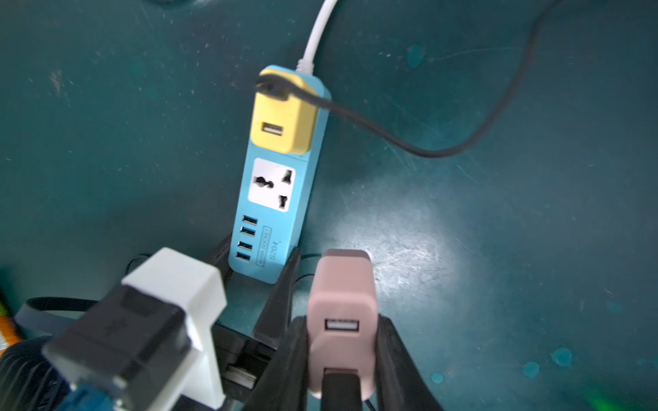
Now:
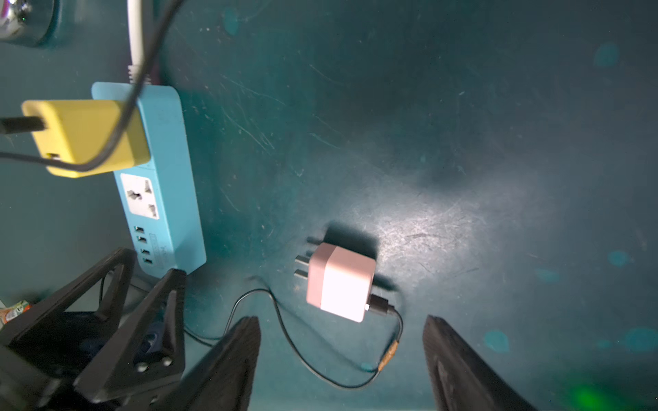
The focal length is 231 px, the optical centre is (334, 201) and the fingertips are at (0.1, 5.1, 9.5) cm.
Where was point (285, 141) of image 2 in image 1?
[430, 167]
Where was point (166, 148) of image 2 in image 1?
[315, 145]
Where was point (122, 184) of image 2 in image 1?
[253, 168]
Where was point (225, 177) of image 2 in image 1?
[352, 185]
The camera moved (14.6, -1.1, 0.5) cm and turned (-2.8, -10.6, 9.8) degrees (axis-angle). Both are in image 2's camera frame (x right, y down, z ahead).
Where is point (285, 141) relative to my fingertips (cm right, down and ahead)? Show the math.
Same point in image 1: (430, 167)
Lens distortion: small
Corrected for the turn = (430, 167) rotated by (2.8, 10.6, -9.8) degrees = (477, 130)
Shift in x = 477 - 285 = 192 px
Pixels from centre = 477 - 334 = 143 px
Depth = (focal length * move right - pixels from centre * move ahead) / shift = (231 * 14.6 - 143 * 0.5) / 192 = (3372.6 - 71.5) / 192 = 3301.1 / 192 = 17.2 cm
Right of the camera ≈ -3.6 cm
Down from the camera ≈ -4.1 cm
From the fingertips = (right, down, depth) - fingertips = (-3.6, -4.1, 17.2) - (0.1, 5.1, 9.5) = (-3.7, -9.2, 7.7) cm
Would the fingertips close on that exact spot? no
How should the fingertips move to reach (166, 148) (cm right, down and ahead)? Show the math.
Same point in image 1: (315, 145)
Lens distortion: small
Corrected for the turn = (315, 145) rotated by (2.8, 10.6, -9.8) degrees = (347, 133)
Shift in x = 347 - 166 = 181 px
Pixels from centre = 347 - 334 = 13 px
Depth = (focal length * move right - pixels from centre * move ahead) / shift = (231 * 14.6 - 13 * 0.5) / 181 = (3372.6 - 6.5) / 181 = 3366.1 / 181 = 18.6 cm
Right of the camera ≈ -13.6 cm
Down from the camera ≈ -4.0 cm
From the fingertips = (right, down, depth) - fingertips = (-13.6, -4.0, 18.6) - (0.1, 5.1, 9.5) = (-13.7, -9.1, 9.1) cm
Would the fingertips close on that exact spot? no
